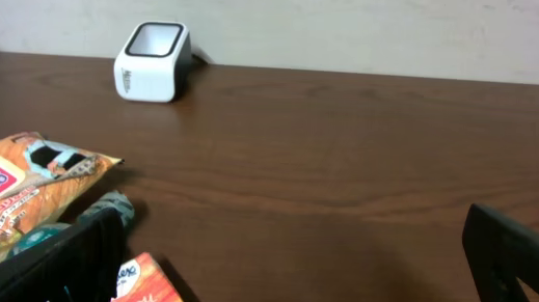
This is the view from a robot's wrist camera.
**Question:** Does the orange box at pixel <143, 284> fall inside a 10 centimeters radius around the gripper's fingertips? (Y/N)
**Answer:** N

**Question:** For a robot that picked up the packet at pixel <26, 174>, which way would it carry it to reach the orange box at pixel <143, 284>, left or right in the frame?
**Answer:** right

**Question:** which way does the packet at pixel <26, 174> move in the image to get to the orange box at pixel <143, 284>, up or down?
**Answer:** down

